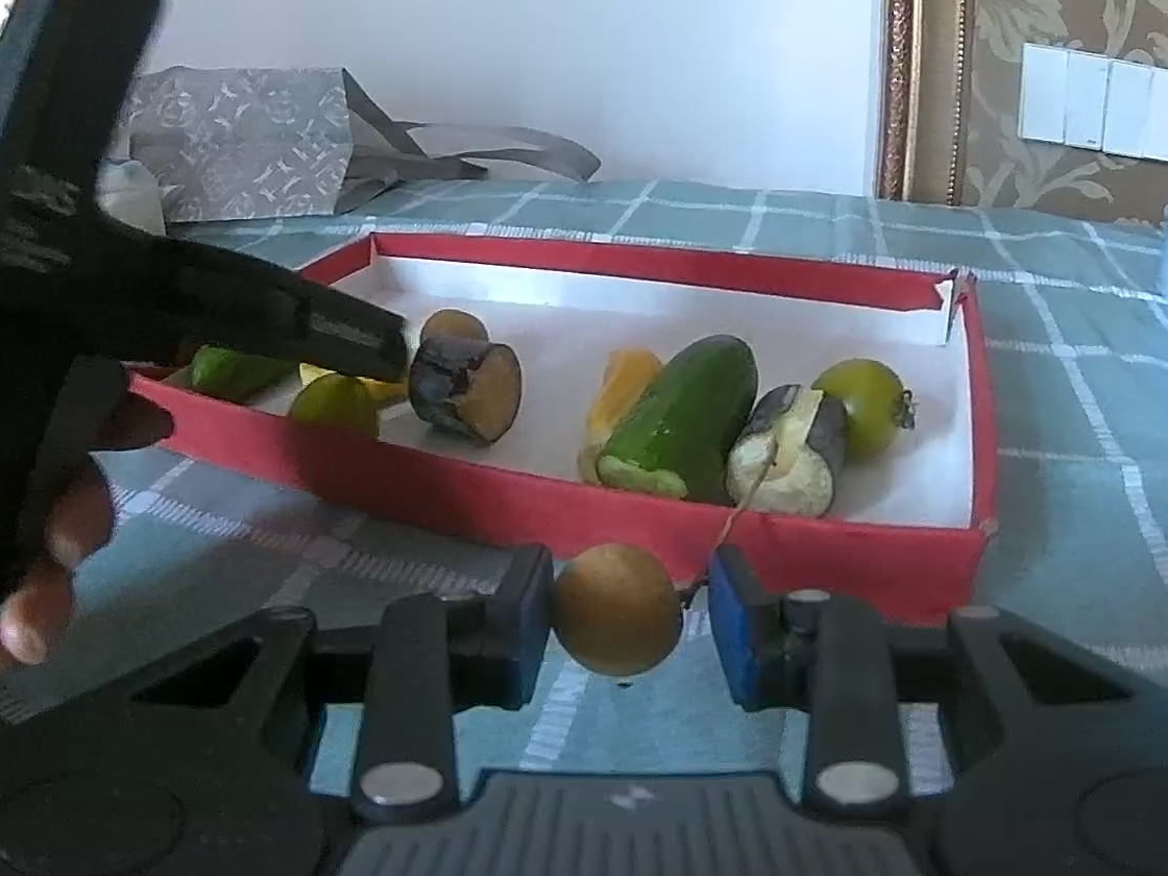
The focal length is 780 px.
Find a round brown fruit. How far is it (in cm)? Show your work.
Location: (614, 597)
Edge pixels: (584, 550), (645, 671)
Span in the image = √((645 − 584)² + (671 − 550)²) = 136 px
True span ≈ 2.4 cm
Depth = focal length × true span / span in the image = 780 × 2.4 / 136 = 13.8 cm
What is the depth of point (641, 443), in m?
0.219
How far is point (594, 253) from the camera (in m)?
0.384
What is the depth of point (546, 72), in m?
0.787
